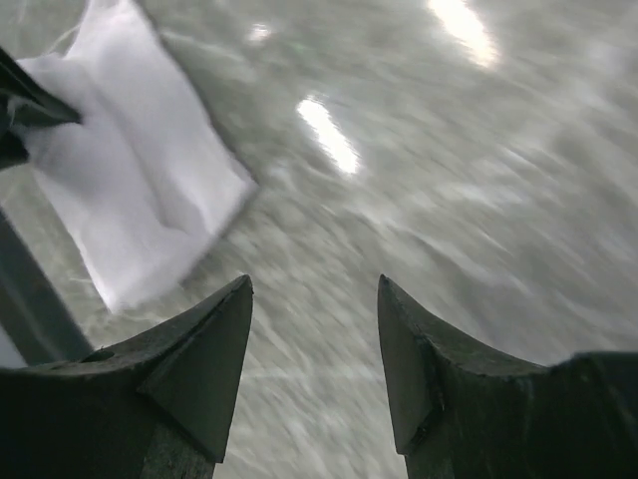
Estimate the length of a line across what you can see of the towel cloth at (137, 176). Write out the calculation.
Physical size ~ 19.4 cm
Edge pixels: (58, 54), (194, 265)
Size in pixels = sqrt((194 - 58)**2 + (265 - 54)**2) = 251 px
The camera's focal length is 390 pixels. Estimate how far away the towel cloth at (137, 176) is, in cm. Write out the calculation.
Distance = focal length * physical size / size in pixels = 390 * 19.4 / 251 = 30.1 cm
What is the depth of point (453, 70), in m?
0.19
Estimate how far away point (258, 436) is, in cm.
31.8
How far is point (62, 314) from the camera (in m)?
0.39
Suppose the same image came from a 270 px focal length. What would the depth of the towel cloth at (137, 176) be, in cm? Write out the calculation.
Distance = focal length * physical size / size in pixels = 270 * 19.4 / 251 = 20.9 cm
